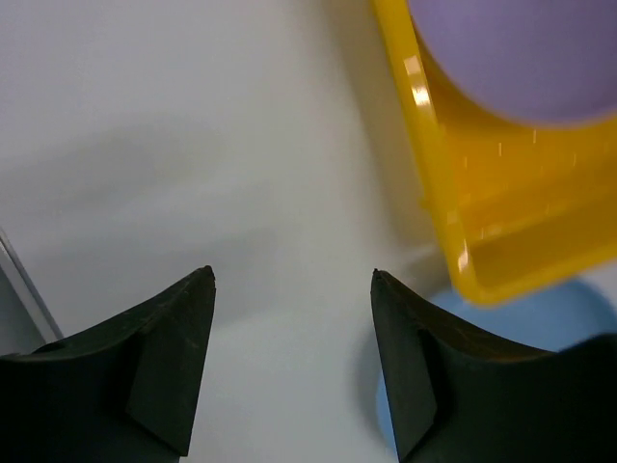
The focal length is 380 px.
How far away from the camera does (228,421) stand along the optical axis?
0.995ft

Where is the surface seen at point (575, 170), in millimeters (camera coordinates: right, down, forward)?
(189, -44, 269)

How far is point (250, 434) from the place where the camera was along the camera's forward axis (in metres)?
0.308

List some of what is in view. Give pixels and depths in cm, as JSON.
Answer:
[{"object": "blue plate", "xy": [540, 309], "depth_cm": 28.8}, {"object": "bin", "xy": [454, 193], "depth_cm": 20.8}]

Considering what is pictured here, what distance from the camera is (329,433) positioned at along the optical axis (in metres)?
0.313

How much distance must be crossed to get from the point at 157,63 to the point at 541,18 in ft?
0.771

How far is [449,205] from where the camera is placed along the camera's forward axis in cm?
21.0

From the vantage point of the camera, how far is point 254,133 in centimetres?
24.9

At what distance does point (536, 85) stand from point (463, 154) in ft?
0.189

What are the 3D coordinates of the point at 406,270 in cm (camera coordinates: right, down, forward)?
(7.0, 2.9, 28.1)

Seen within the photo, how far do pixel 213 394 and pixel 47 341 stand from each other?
12.8 centimetres

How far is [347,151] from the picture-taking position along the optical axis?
256 mm

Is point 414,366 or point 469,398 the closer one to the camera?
point 469,398

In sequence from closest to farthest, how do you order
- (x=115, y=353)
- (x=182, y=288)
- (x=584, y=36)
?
(x=115, y=353), (x=182, y=288), (x=584, y=36)

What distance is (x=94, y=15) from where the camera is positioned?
0.225 meters

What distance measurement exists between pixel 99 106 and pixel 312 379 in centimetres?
24.6

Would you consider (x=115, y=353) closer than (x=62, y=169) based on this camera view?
Yes

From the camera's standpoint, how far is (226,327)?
0.282 metres
